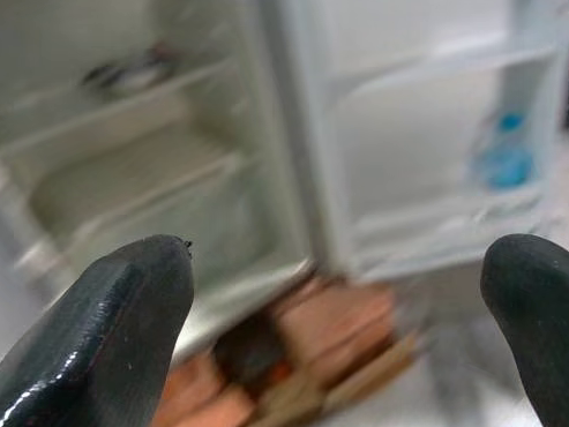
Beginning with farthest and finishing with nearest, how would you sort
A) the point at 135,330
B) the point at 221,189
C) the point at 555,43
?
the point at 221,189, the point at 555,43, the point at 135,330

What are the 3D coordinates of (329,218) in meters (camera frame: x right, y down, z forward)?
(0.077, 0.009, 0.820)

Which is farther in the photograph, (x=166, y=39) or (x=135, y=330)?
(x=166, y=39)

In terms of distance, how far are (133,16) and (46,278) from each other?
0.546 metres

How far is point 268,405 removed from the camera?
968mm

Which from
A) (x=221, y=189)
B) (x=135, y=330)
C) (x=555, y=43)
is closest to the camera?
(x=135, y=330)

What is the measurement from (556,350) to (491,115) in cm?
78.3

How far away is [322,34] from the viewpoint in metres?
0.617

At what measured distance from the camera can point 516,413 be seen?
0.846m

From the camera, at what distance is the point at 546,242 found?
0.087m

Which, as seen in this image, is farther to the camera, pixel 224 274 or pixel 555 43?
pixel 224 274

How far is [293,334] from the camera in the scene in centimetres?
90.2

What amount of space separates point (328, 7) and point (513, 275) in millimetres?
586

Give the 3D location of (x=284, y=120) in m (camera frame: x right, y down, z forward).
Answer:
(0.000, -0.148, 0.765)

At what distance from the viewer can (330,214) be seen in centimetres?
80.5

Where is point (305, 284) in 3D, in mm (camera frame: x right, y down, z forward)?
(41, 143, 956)

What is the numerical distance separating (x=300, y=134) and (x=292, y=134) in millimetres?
17

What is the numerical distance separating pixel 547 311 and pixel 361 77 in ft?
2.054

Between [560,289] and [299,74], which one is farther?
[299,74]

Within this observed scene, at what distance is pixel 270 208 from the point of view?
3.128 ft

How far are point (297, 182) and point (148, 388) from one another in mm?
763

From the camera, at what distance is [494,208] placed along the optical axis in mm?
804

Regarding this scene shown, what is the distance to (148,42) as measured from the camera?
37.60 inches
